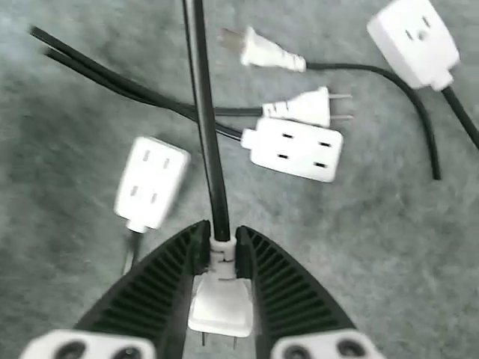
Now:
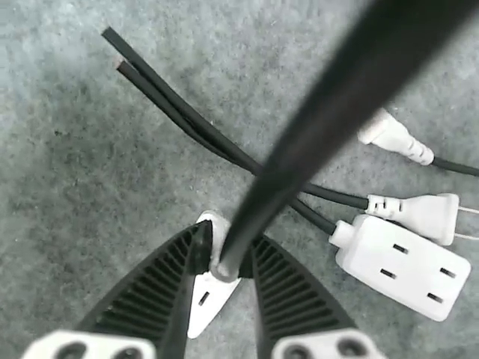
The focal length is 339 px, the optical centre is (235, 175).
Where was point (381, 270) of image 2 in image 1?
[279, 155]
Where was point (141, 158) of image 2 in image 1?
[91, 120]
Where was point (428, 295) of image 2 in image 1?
[317, 164]
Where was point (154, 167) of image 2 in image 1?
[102, 125]
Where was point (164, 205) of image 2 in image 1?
[117, 151]
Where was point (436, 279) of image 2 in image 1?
[318, 151]
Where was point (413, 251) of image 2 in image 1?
[297, 136]
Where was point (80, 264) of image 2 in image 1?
[70, 206]
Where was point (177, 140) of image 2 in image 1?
[113, 100]
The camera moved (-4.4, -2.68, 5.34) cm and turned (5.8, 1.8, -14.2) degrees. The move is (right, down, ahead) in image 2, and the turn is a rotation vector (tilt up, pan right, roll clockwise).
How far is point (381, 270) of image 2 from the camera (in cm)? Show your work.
Same point in image 1: (279, 155)
Lens distortion: small
With the camera's turn undone = (279, 155) rotated by (-5.8, -1.8, 14.2) degrees = (268, 199)
Shift in x = 268 − 381 = -113 px
Pixels from centre = 268 − 235 = 33 px
Depth = (focal length × move right − pixels from centre × move ahead) / shift = (339 × (-4.4) − 33 × 5.34) / (-113) = (-1491.6 − 176.22) / (-113) = -1667.82 / (-113) = 14.8 cm
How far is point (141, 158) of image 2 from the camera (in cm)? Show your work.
Same point in image 1: (91, 120)
Lens distortion: small
With the camera's turn undone = (91, 120) rotated by (-5.8, -1.8, 14.2) degrees = (95, 119)
Shift in x = 95 − 141 = -46 px
Pixels from centre = 95 − 235 = -140 px
Depth = (focal length × move right − pixels from centre × move ahead) / shift = (339 × (-4.4) − (-140) × 5.34) / (-46) = (-1491.6 − (-747.6)) / (-46) = -744 / (-46) = 16.2 cm
